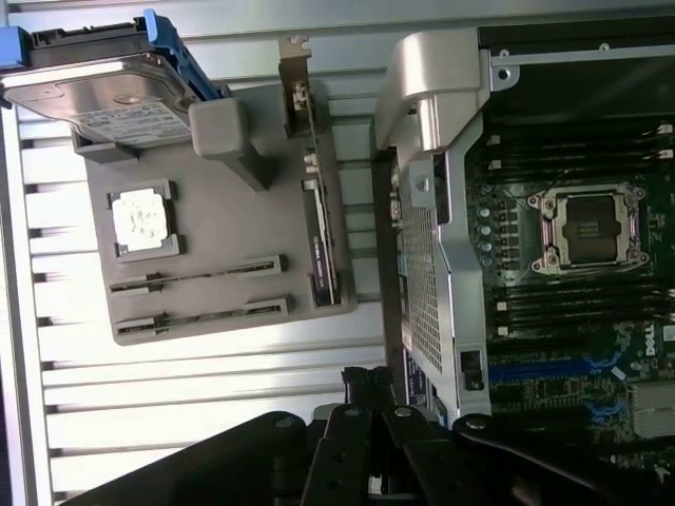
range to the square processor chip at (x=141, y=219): 347 mm.
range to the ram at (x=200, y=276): 360 mm.
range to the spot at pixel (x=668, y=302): 350 mm.
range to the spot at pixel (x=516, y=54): 203 mm.
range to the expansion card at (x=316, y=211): 289 mm.
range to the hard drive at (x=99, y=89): 235 mm.
